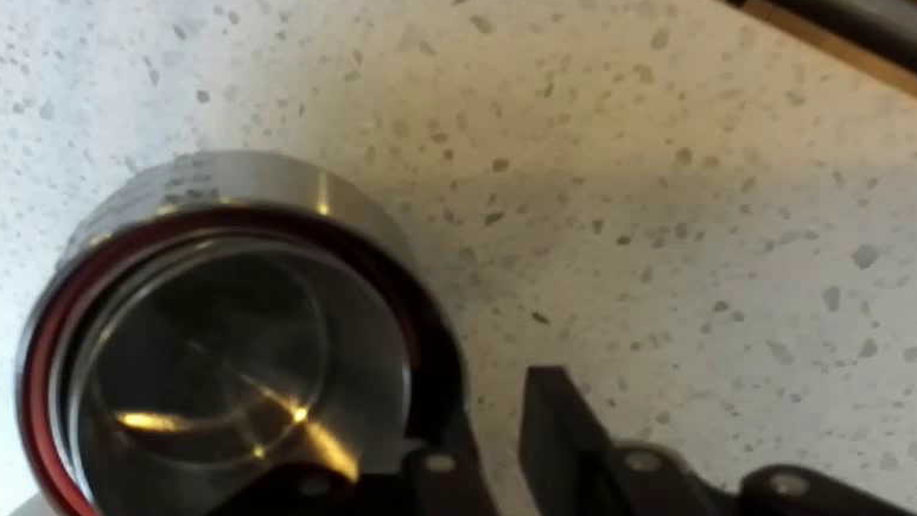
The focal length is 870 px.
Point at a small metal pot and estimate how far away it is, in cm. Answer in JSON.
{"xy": [239, 349], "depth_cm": 16.5}
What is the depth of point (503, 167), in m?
0.187
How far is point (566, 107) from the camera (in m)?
0.180
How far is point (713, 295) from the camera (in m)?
0.187
